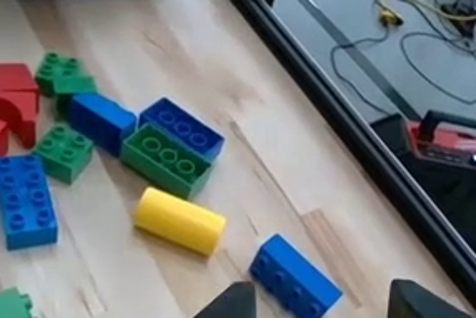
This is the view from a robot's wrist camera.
The side of the image the yellow cylinder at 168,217 must move toward to reach the blue block at 283,272 is the right.
The answer for where the blue block at 283,272 is vertically in the image relative to the yellow cylinder is down.
